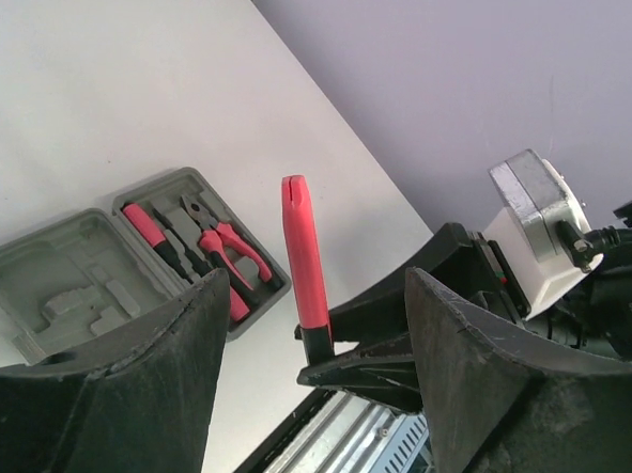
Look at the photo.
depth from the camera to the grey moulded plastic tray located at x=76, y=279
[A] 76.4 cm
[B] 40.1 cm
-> B
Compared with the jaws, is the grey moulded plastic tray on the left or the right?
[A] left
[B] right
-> A
